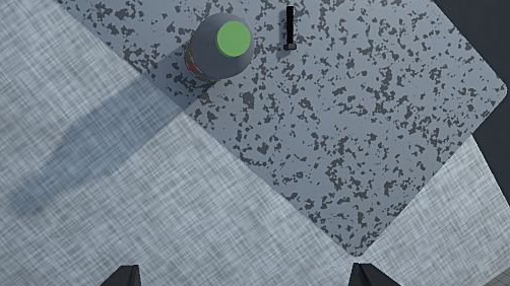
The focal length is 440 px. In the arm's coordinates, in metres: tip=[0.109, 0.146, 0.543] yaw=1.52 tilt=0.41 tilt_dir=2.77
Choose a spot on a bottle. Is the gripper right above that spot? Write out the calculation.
Bottle: pixel (227, 44)
Where the gripper would land: (176, 140)
Error right in the picture: about 0.039 m
Error up in the picture: about 0.105 m
Picture right, in the arm's axes = (cos(yaw), sin(yaw)) = (cos(1.52), sin(1.52)) = (0.051, 0.999)
Picture up, in the arm's axes = (-sin(yaw), cos(yaw)) = (-0.999, 0.051)
Move = error right * picture right + error up * picture up = 0.039 * (0.051, 0.999) + 0.105 * (-0.999, 0.051) = (-0.103, 0.044) m
Goal = tip + move = (0.109, 0.146) + (-0.103, 0.044) = (0.006, 0.190) m
Distance to move = sqrt((-0.103)^2 + 0.044^2) = 0.112 m
Lined up (within 0.02 m)? 0.112 >= 0.02, so no
